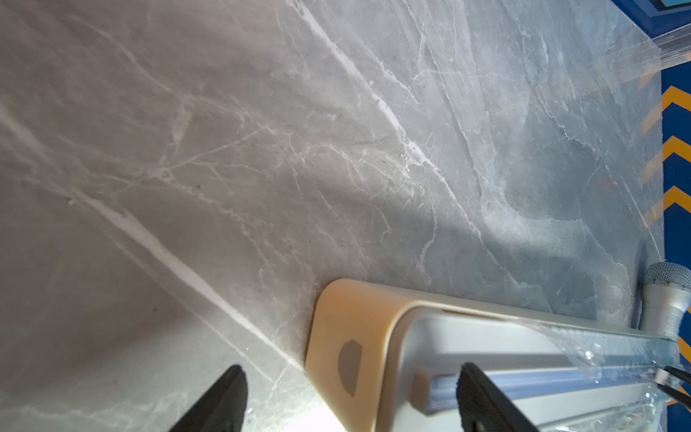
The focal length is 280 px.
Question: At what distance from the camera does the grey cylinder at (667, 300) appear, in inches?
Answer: roughly 13.4 in

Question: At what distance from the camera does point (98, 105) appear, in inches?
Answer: roughly 4.0 in

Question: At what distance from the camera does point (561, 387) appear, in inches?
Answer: roughly 5.7 in

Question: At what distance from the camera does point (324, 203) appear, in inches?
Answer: roughly 5.7 in

